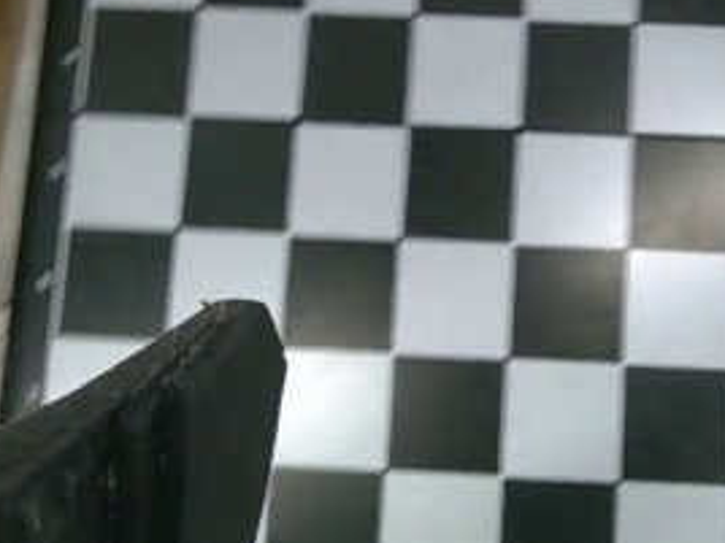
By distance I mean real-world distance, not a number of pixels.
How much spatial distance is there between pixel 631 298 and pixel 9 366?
0.174m

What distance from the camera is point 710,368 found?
0.313 m

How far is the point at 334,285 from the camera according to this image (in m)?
0.334

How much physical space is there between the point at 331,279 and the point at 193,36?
0.082 m

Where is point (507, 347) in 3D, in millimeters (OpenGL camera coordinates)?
(40, -21, -324)

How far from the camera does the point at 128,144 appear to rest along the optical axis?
349mm

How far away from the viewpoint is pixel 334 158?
0.338m

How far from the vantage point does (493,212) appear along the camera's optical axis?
1.076 feet

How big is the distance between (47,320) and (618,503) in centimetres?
16.6

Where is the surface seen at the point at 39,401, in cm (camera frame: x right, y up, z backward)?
(-8.7, -3.5, -34.7)

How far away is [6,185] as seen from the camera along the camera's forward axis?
37.1 cm

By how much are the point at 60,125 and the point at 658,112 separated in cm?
17.1

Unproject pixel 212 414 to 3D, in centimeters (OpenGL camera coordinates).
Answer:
(-1.5, -1.4, -12.5)

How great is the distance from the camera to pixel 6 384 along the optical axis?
0.351 meters

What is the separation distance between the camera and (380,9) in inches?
13.34

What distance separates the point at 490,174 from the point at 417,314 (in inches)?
1.73

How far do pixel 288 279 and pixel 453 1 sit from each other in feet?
0.302

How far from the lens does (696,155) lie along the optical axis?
319 mm
